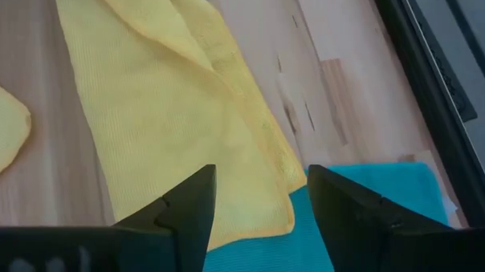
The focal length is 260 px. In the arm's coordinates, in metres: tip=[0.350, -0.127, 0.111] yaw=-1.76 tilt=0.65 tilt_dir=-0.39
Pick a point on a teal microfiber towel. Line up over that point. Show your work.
Teal microfiber towel: at (293, 252)
Where the gripper would land: (228, 189)
Offset right in the picture ≈ 0.056 m
Offset up in the picture ≈ -0.052 m
Picture right, in the arm's axes = (cos(yaw), sin(yaw)) = (cos(-1.76), sin(-1.76)) = (-0.188, -0.982)
Picture up, in the arm's axes = (-sin(yaw), cos(yaw)) = (0.982, -0.188)
Move = offset right * picture right + offset up * picture up = 0.056 * (-0.188, -0.982) + (-0.052) * (0.982, -0.188) = (-0.062, -0.045) m
Target = tip + move = (0.350, -0.127) + (-0.062, -0.045) = (0.288, -0.172) m
Length of the move = sqrt((-0.062)^2 + (-0.045)^2) = 0.077 m
Lined up before moving (within 0.02 m)? 0.077 >= 0.02, so no
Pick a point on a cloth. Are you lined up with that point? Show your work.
Cloth: at (178, 115)
Where the gripper would land: (228, 189)
Offset right in the picture ≈ -0.046 m
Offset up in the picture ≈ 0.065 m
Picture right, in the arm's axes = (cos(yaw), sin(yaw)) = (cos(-1.76), sin(-1.76)) = (-0.188, -0.982)
Picture up, in the arm's axes = (-sin(yaw), cos(yaw)) = (0.982, -0.188)
Move = offset right * picture right + offset up * picture up = -0.046 * (-0.188, -0.982) + 0.065 * (0.982, -0.188) = (0.072, 0.033) m
Target = tip + move = (0.350, -0.127) + (0.072, 0.033) = (0.422, -0.094) m
Length of the move = sqrt(0.072^2 + 0.033^2) = 0.079 m
Lined up (within 0.02 m)? 0.079 >= 0.02, so no
